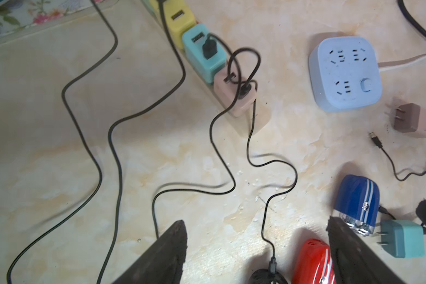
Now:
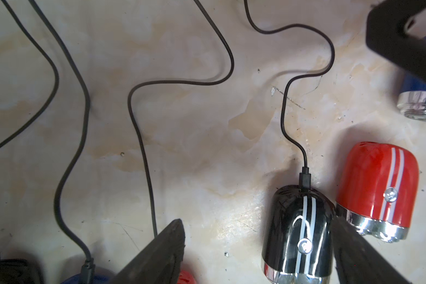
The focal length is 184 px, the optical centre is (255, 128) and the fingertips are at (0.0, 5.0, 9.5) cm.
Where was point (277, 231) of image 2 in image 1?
out of view
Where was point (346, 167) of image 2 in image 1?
[299, 256]
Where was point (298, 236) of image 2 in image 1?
out of view
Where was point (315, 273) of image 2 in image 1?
out of view
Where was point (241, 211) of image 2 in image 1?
out of view
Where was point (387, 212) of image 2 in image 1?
out of view
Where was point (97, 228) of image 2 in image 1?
out of view
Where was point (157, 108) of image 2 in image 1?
[173, 206]
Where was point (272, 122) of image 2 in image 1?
[253, 220]
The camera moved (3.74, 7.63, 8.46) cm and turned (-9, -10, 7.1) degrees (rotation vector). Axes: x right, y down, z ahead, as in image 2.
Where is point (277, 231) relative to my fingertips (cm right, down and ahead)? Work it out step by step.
In image 1: out of view, so can't triangulate
Estimated depth: about 13.7 cm
Right of the camera: about 1.7 cm
Down from the camera: about 7.2 cm
From the fingertips = (right, down, depth) - fingertips = (1.7, 7.2, 13.7) - (0.0, 5.0, 9.5) = (1.7, 2.2, 4.2) cm
Is that point where the fingertips would close? no
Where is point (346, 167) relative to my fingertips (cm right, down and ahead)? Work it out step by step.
In image 1: (299, 256)
Lens distortion: small, but non-square pixels can throw off triangulation
Estimated depth: about 15.7 cm
Right of the camera: about 7.8 cm
Down from the camera: about 3.1 cm
From the fingertips = (right, down, depth) - fingertips = (7.8, 3.1, 15.7) - (0.0, 5.0, 9.5) = (7.8, -1.9, 6.2) cm
Is that point where the fingertips would close? no
